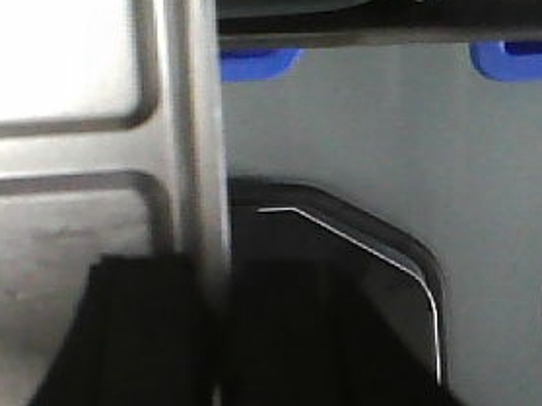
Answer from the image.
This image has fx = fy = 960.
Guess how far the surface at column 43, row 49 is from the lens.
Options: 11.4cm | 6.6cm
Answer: 11.4cm
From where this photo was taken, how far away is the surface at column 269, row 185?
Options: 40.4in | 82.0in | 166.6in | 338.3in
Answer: 40.4in
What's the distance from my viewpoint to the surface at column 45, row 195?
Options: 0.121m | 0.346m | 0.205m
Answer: 0.121m
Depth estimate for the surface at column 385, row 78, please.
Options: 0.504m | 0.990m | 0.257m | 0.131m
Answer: 0.990m
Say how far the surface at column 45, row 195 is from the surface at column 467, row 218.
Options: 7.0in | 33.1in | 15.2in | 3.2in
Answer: 33.1in
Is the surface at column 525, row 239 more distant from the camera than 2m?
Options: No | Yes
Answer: No
